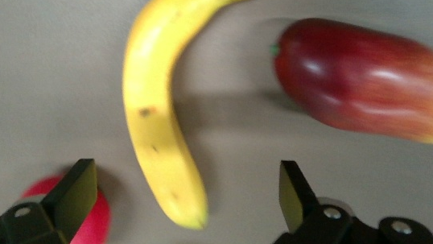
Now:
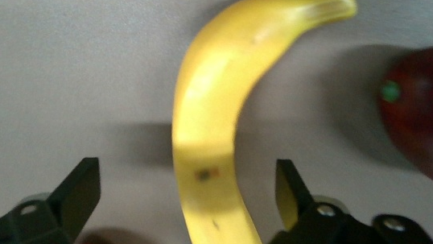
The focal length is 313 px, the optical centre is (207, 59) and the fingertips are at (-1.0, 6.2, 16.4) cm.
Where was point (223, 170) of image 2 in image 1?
[159, 108]
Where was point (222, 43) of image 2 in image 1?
[156, 15]
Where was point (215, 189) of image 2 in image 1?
[154, 123]
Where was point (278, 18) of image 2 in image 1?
out of view
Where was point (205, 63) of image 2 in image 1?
[144, 30]
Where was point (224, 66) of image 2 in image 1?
[158, 32]
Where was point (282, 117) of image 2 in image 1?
[211, 72]
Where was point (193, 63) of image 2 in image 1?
[136, 30]
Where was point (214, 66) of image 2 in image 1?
[151, 32]
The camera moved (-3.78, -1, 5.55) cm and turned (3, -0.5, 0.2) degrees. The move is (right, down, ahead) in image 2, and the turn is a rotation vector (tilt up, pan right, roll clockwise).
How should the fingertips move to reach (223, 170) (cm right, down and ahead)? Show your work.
In image 1: (159, 108)
Lens distortion: small
Corrected for the turn = (159, 108) rotated by (-3, 0.5, -0.2) degrees = (162, 125)
Disparity in x = 162 − 223 = -61 px
Pixels from centre = 162 − 207 = -45 px
Depth = (focal length × move right − pixels from centre × move ahead) ÷ disparity = (313 × (-3.78) − (-45) × 5.55) ÷ (-61) = (-1183.14 − (-249.75)) ÷ (-61) = -933.39 ÷ (-61) = 15.3 cm
Right of the camera = (x − centre x) × depth ÷ focal length = (223 − 207) × 15.3 ÷ 313 = 0.8 cm
Down from the camera = (y − centre y) × depth ÷ focal length = (170 − 59) × 15.3 ÷ 313 = 5.4 cm
From the fingertips = (right, down, depth) − fingertips = (0.8, 5.4, 15.3) − (-1.0, 6.2, 16.4) = (1.8, -0.8, -1.1) cm
Between the fingers? yes
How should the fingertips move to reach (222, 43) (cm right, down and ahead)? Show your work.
In image 1: (156, 15)
Lens distortion: small
Corrected for the turn = (156, 15) rotated by (-3, 0.5, -0.2) degrees = (159, 32)
Disparity in x = 159 − 222 = -63 px
Pixels from centre = 159 − 207 = -48 px
Depth = (focal length × move right − pixels from centre × move ahead) ÷ disparity = (313 × (-3.78) − (-48) × 5.55) ÷ (-63) = (-1183.14 − (-266.4)) ÷ (-63) = -916.74 ÷ (-63) = 14.6 cm
Right of the camera = (x − centre x) × depth ÷ focal length = (222 − 207) × 14.6 ÷ 313 = 0.7 cm
Down from the camera = (y − centre y) × depth ÷ focal length = (43 − 59) × 14.6 ÷ 313 = -0.7 cm
From the fingertips = (right, down, depth) − fingertips = (0.7, -0.7, 14.6) − (-1.0, 6.2, 16.4) = (1.7, -6.9, -1.8) cm
Between the fingers? no
